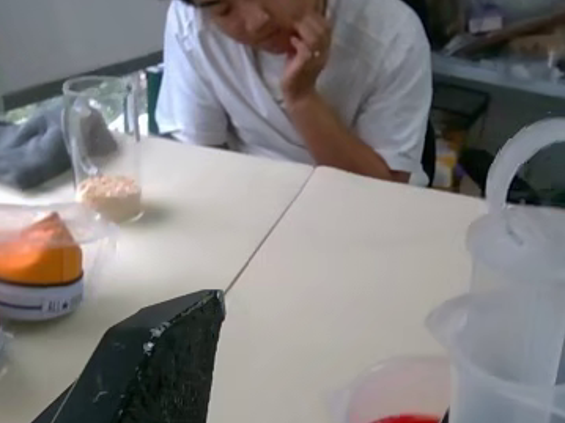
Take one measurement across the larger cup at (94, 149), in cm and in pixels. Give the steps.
Physical span ≈ 6.0 cm
Edge pixels: (69, 150), (138, 149)
Apparent span = √((138 − 69)² + (150 − 149)²) = 69 px
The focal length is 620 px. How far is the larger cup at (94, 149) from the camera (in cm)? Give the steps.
Depth = focal length × physical span ÷ apparent span = 620 × 6.0 ÷ 69 = 53.9 cm
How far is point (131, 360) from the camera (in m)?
0.071
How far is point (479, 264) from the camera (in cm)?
14.2
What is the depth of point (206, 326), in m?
0.094
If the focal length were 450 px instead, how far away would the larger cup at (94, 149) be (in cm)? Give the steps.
Depth = focal length × physical span ÷ apparent span = 450 × 6.0 ÷ 69 = 39.1 cm
